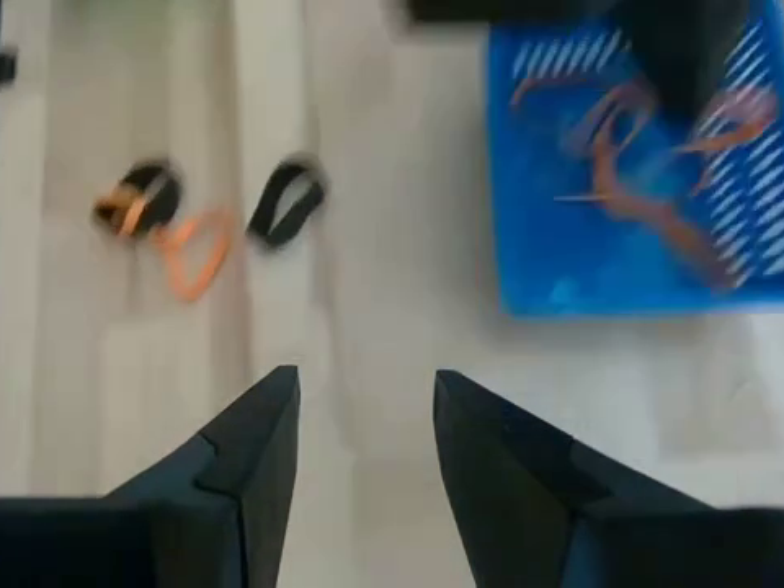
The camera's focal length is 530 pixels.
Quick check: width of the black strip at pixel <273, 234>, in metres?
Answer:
Looks like 0.027 m.
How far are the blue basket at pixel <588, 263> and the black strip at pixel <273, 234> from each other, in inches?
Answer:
6.3 in or so.
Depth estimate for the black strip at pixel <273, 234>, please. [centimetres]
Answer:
It's roughly 28.6 cm from the lens.
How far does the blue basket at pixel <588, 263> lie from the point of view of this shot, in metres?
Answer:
Depth: 0.256 m.
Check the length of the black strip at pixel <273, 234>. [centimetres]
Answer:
Approximately 5.0 cm.
